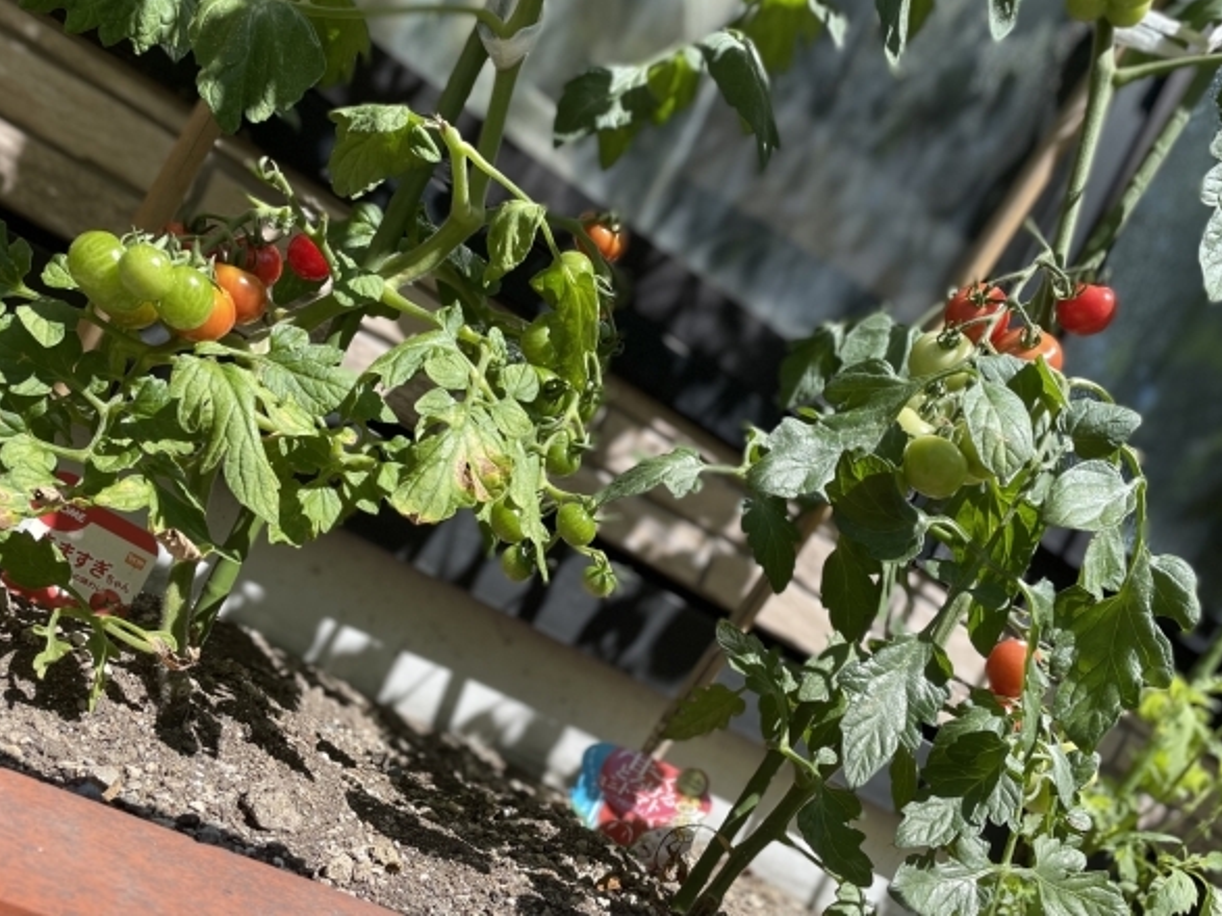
The plant stem at 1087,138 lies at roughly 117.5 centimetres from the camera.
The surface at 648,161 has a depth from the camera of 160.8 centimetres.
The green leaf at 1110,656 sits 104.1 centimetres from the camera.
The nearer to the camera, of the unripe green tomato at 100,271 and the surface at 113,55, is the unripe green tomato at 100,271.
From the camera's viewpoint, the farther of the tomato cluster at 184,280 and the surface at 334,633 is the surface at 334,633.
The surface at 275,384 appears at a camera distance of 102.4 centimetres.
